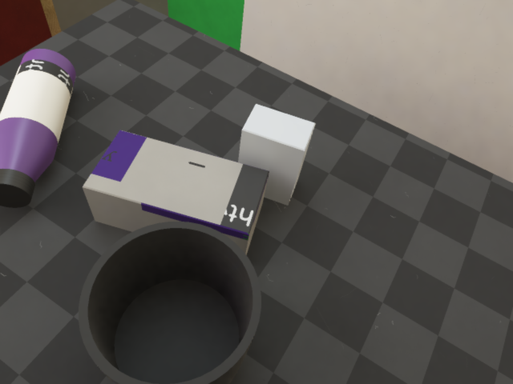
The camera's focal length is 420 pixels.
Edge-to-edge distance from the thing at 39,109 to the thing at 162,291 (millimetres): 100
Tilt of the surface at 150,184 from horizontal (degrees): 0
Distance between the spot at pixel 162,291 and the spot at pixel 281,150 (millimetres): 128
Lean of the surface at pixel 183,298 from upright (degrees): 90
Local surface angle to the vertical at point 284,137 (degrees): 90
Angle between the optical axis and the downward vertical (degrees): 36
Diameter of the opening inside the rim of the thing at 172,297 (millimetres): 83
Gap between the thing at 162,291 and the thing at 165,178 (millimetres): 18
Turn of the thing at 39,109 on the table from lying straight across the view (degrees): 86
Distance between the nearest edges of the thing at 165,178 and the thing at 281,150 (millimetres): 7
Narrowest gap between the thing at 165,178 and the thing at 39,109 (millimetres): 42
